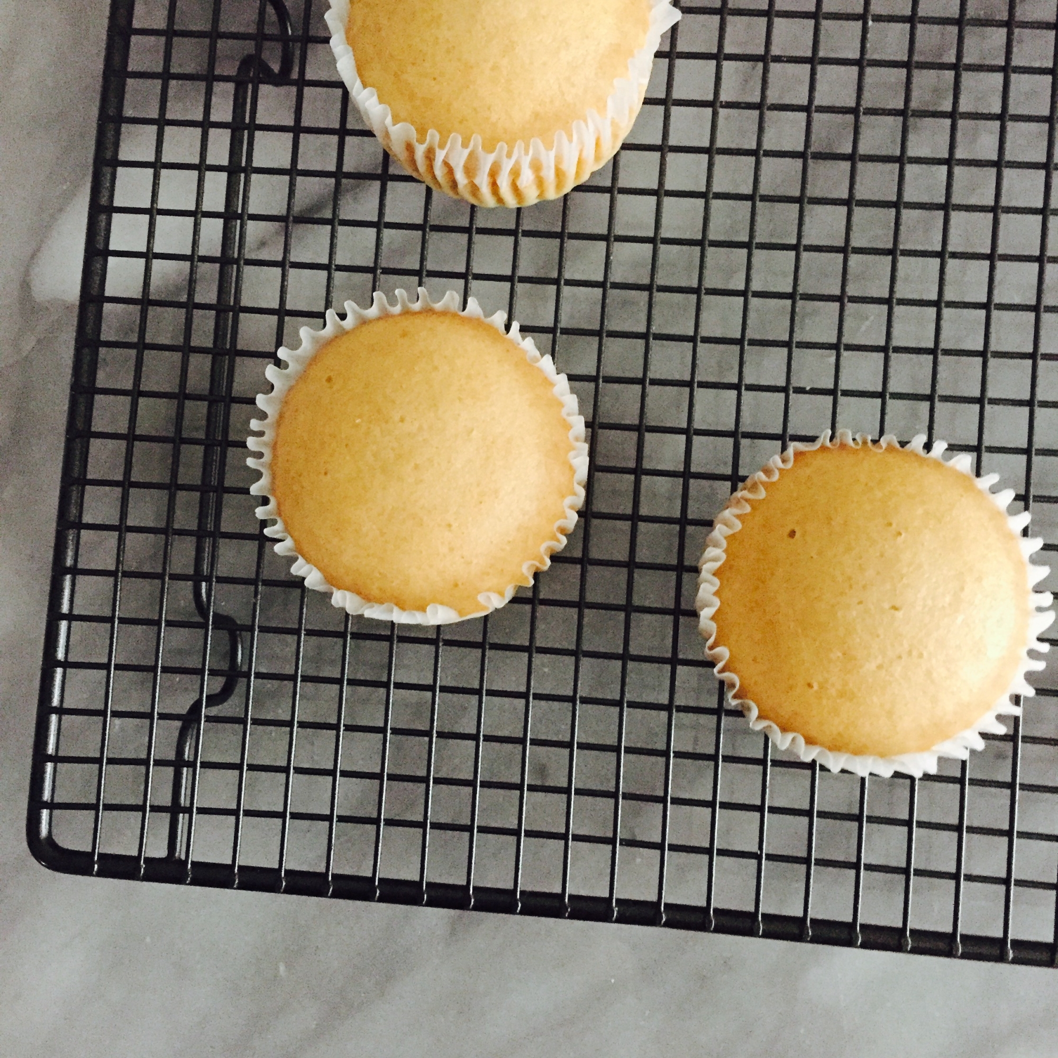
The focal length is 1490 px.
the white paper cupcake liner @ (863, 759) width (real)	6.7 cm
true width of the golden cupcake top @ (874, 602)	5.9 cm
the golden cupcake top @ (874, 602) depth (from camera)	27.2 cm
